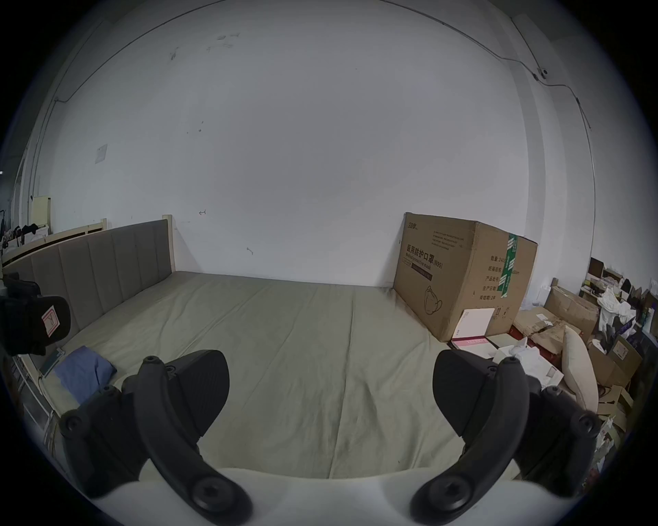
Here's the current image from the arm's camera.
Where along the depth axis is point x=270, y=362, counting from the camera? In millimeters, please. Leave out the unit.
503
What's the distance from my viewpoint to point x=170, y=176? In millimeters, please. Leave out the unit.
914
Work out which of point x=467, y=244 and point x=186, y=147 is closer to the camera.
point x=467, y=244
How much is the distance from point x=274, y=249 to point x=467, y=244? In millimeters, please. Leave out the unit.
967
